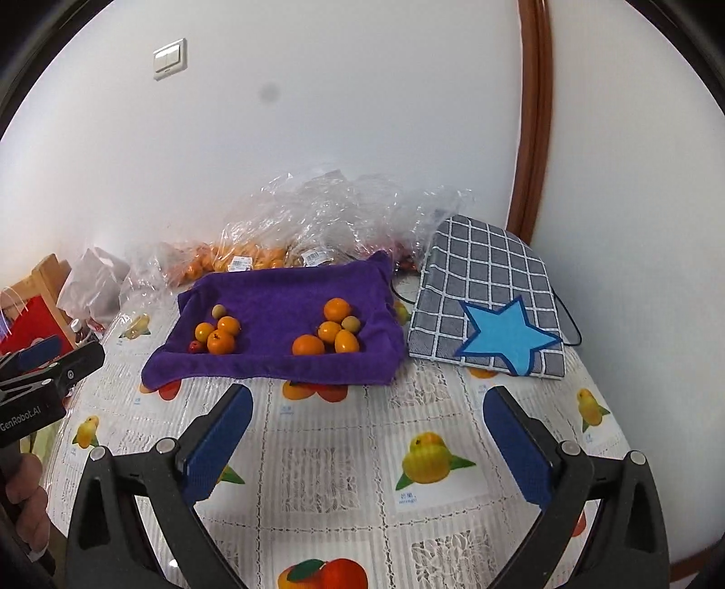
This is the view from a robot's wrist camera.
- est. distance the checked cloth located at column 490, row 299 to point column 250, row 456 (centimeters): 40.6
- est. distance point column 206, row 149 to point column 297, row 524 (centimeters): 67.8
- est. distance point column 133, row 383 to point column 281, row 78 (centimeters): 61.9
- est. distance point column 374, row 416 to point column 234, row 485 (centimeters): 17.9
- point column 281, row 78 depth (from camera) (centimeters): 39.7
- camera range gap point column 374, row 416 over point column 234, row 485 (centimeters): 7.8
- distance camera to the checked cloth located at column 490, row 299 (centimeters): 42.0
